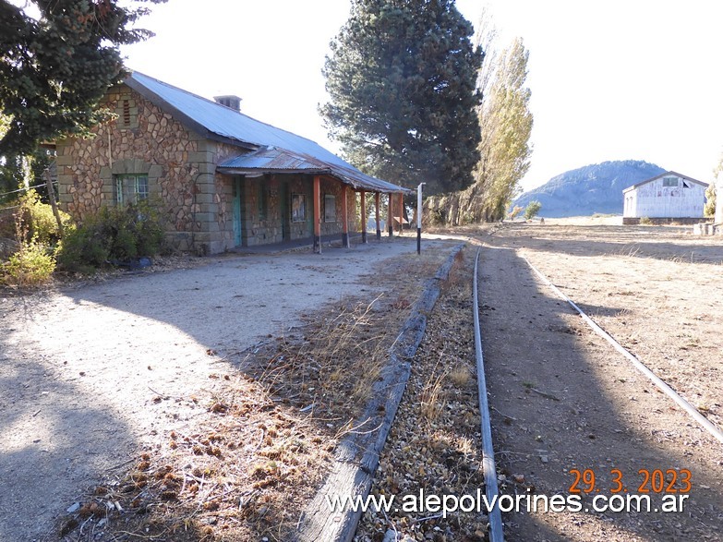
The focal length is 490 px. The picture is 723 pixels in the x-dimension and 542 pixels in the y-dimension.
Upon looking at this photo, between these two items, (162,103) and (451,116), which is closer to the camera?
(162,103)

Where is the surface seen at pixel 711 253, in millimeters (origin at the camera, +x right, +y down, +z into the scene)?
(12721, -638, 17734)

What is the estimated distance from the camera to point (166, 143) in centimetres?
1427

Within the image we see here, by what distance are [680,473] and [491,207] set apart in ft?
163

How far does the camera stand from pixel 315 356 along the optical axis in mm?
4809

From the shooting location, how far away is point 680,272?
12430 mm

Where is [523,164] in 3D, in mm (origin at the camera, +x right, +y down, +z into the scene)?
(14884, -9781, 44938)

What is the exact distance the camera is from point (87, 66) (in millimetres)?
8664

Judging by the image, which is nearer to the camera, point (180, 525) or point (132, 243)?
point (180, 525)

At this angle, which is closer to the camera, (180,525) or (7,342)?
(180,525)

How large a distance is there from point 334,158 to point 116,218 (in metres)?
16.8

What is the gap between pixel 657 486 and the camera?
3.10 metres

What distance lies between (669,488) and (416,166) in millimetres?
25479

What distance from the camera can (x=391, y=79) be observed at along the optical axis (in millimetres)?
25219

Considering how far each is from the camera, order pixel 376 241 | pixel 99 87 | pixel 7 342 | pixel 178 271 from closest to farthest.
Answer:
1. pixel 7 342
2. pixel 99 87
3. pixel 178 271
4. pixel 376 241

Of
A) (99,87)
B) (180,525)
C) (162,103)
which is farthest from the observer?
(162,103)

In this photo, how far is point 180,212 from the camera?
1437cm

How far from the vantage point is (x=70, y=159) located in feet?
50.7

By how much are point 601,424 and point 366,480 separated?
223 centimetres

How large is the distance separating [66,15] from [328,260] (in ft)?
26.3

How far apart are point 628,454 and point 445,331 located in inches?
132

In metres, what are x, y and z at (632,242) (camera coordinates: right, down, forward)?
(13.46, -1.42, 24.27)

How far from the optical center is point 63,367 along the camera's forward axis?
4406mm
